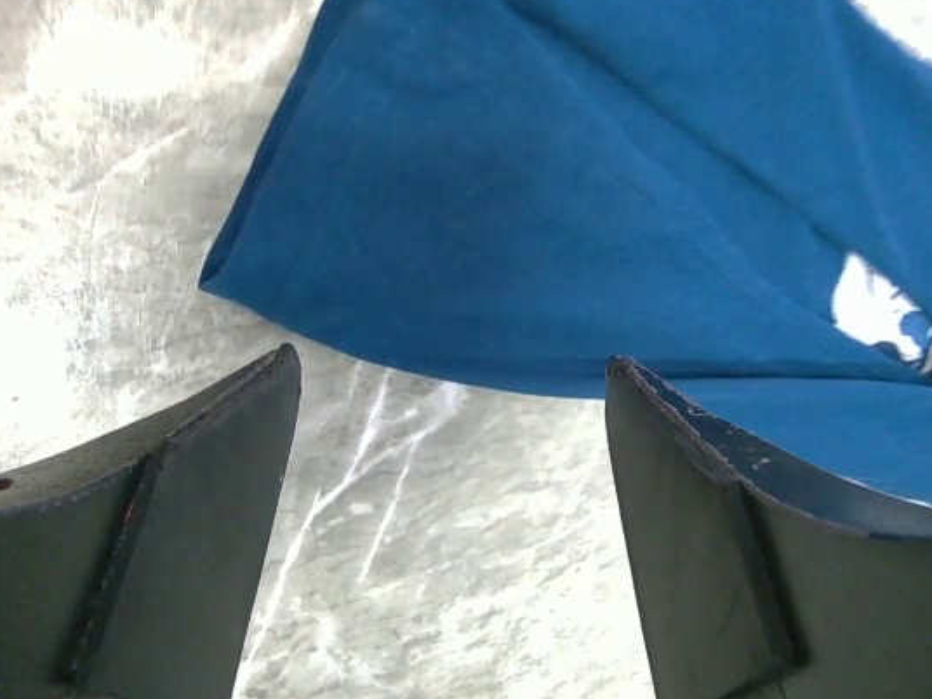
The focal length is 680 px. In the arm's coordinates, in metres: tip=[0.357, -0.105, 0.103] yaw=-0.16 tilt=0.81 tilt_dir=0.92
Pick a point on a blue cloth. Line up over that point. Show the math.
Blue cloth: at (586, 127)
Going straight down, the gripper lands at: (345, 294)
Gap right in the image: about 0.091 m
Gap up in the image: about 0.056 m
Image right, in the arm's axes = (cos(yaw), sin(yaw)) = (cos(-0.16), sin(-0.16)) = (0.987, -0.159)
Image up, in the arm's axes = (-sin(yaw), cos(yaw)) = (0.159, 0.987)
Move = gap right * image right + gap up * image up = 0.091 * (0.987, -0.159) + 0.056 * (0.159, 0.987) = (0.099, 0.041) m
New position = tip + move = (0.357, -0.105) + (0.099, 0.041) = (0.456, -0.064) m
Length of the move = sqrt(0.099^2 + 0.041^2) = 0.107 m
Lined up to begin with (within 0.02 m)? 0.107 >= 0.02, so no
